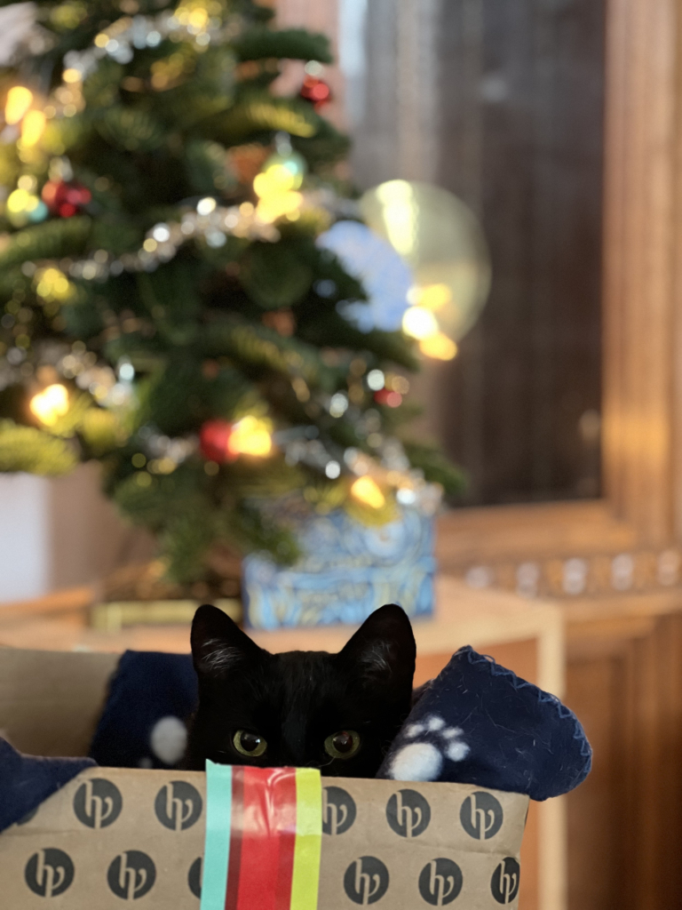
Prompt: Is the black cat at (301, 697) or the blue ceramic planter at (344, 572) the nearer one?
Response: Between the black cat at (301, 697) and the blue ceramic planter at (344, 572), the one more in the foreground is the black cat.

Prompt: Looking at this picture, how long is the blue ceramic planter at (344, 572) (mm)?
Response: The longest side of the blue ceramic planter at (344, 572) is approximately 179 millimetres.

